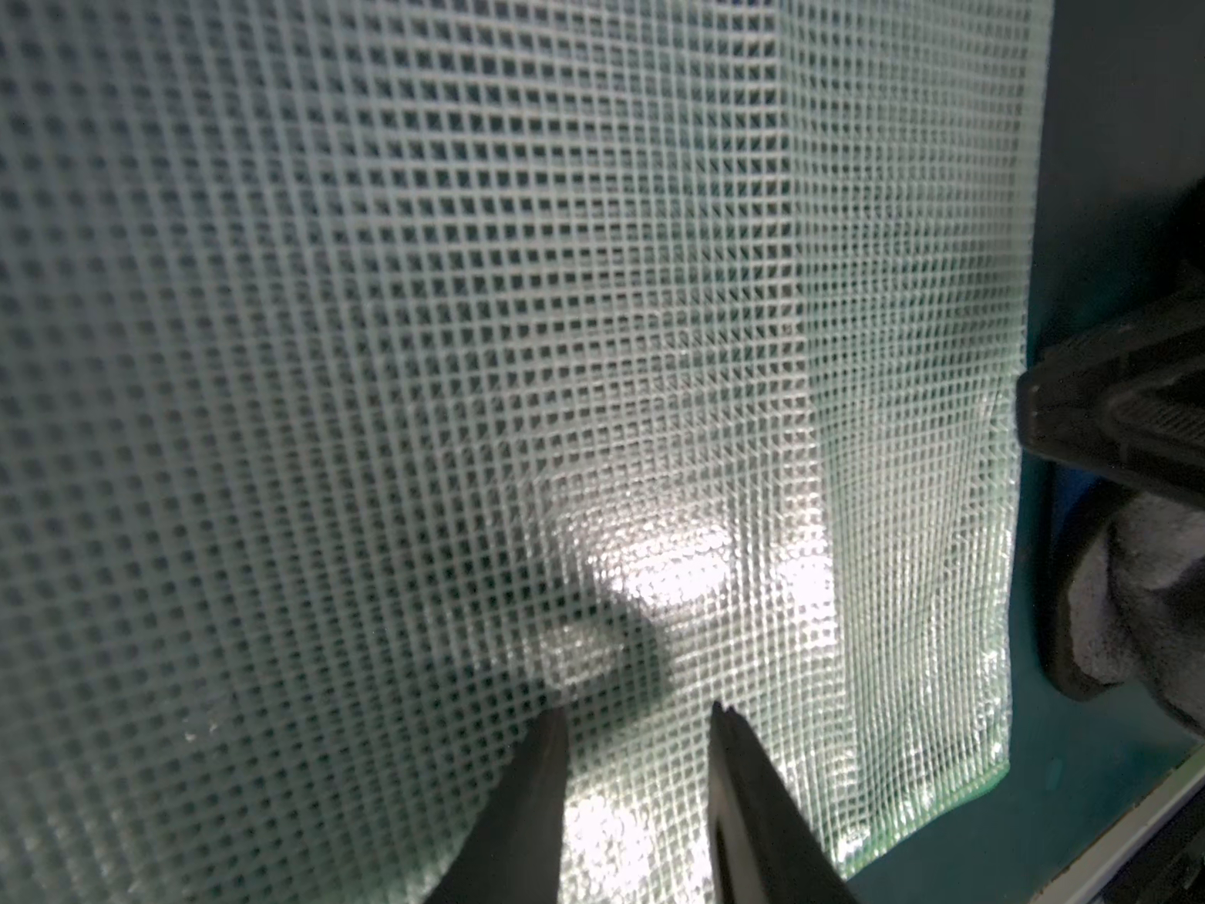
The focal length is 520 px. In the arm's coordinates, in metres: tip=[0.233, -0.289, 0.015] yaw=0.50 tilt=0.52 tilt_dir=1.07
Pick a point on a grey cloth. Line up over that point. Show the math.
Grey cloth: pixel (1159, 641)
Going straight down, the gripper lands at: (632, 722)
Offset right in the image ≈ 0.162 m
Offset up in the image ≈ -0.013 m (measured parallel to the ground, though from here the point appears above the landing spot)
Image right, in the arm's axes = (cos(yaw), sin(yaw)) = (cos(0.50), sin(0.50)) = (0.878, 0.479)
Image up, in the arm's axes = (-sin(yaw), cos(yaw)) = (-0.479, 0.878)
Move = offset right · image right + offset up · image up = 0.162 · (0.878, 0.479) + (-0.013) · (-0.479, 0.878) = (0.148, 0.066) m
New position = tip + move = (0.233, -0.289) + (0.148, 0.066) = (0.381, -0.223) m
Distance to move = √(0.148² + 0.066²) = 0.162 m
Already lined up (within 0.02 m)? 0.162 ≥ 0.02, so no
